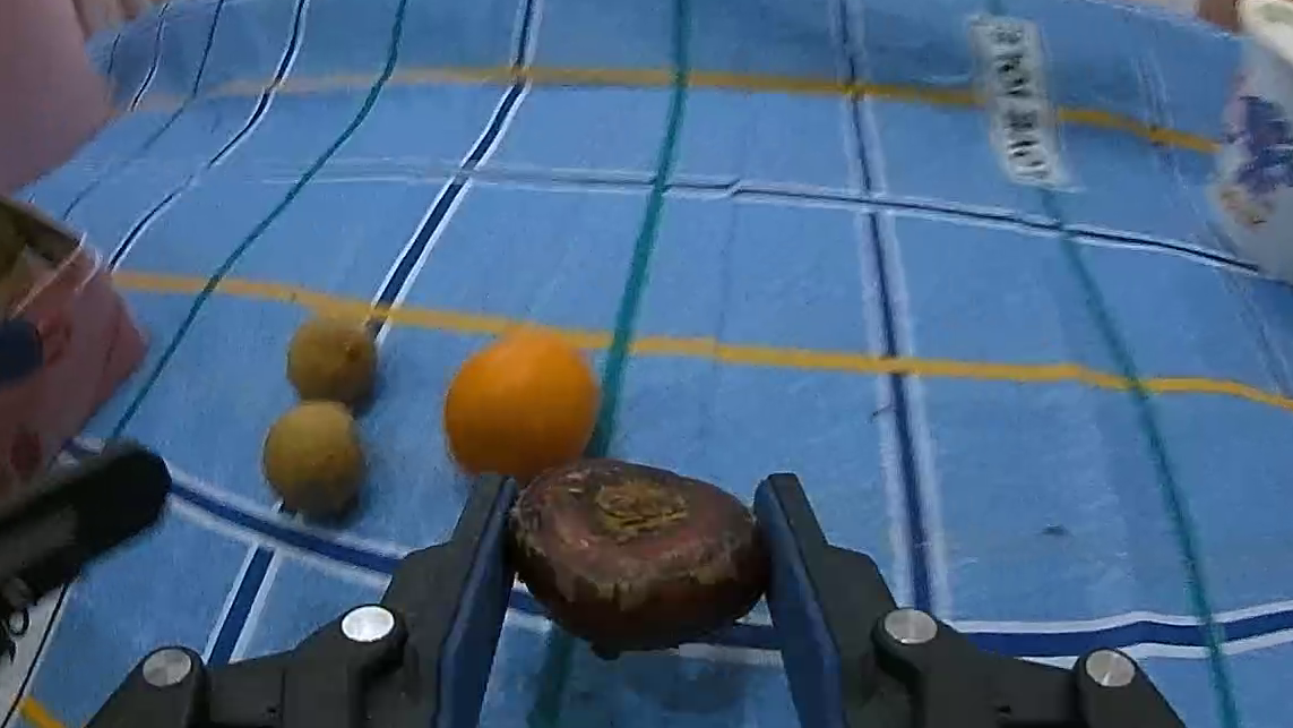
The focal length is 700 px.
(1) From this photo, how wide is the dark reddish-brown fruit at 634,557?
Solution: The real-world width of the dark reddish-brown fruit at 634,557 is close to 38 mm.
(2) Check which of the blue checked cloth and the dark reddish-brown fruit at 634,557 is farther from the camera.
Solution: Of the blue checked cloth and the dark reddish-brown fruit at 634,557, the camera is farther from the blue checked cloth.
(3) What's the depth of the tan round fruit at 313,460 in this frame?
Solution: In camera coordinates, the tan round fruit at 313,460 has a depth of 148 mm.
